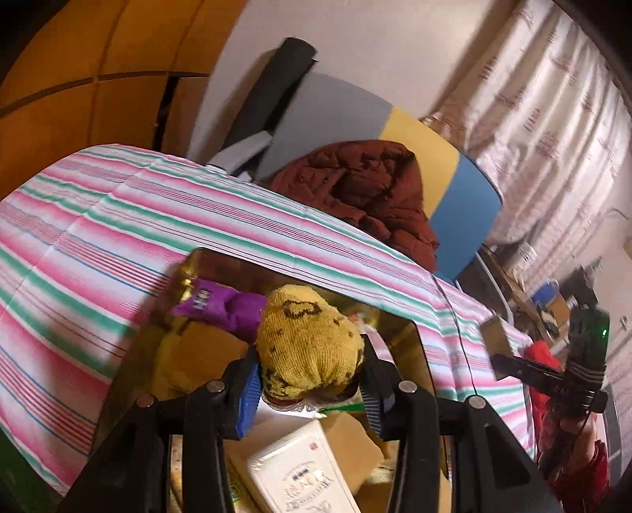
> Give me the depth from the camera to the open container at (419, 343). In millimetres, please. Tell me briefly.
Maybe 261 mm.
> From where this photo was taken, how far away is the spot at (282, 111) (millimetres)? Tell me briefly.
839 mm.
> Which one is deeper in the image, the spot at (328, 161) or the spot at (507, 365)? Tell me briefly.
My answer is the spot at (328, 161).
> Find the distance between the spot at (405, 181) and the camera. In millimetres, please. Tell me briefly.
About 779 mm from the camera.
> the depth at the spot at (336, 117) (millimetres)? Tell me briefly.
It's 787 mm away.
